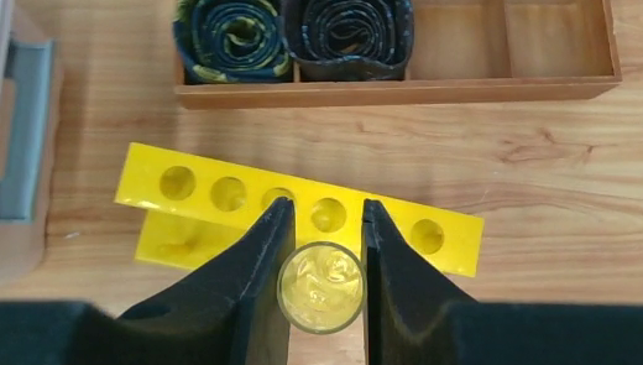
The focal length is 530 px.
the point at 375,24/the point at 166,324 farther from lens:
the point at 375,24
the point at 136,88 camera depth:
432 mm
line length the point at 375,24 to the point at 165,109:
181 mm
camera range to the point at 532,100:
442 mm
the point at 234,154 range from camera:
430 mm
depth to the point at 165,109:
431 mm
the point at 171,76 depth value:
435 mm
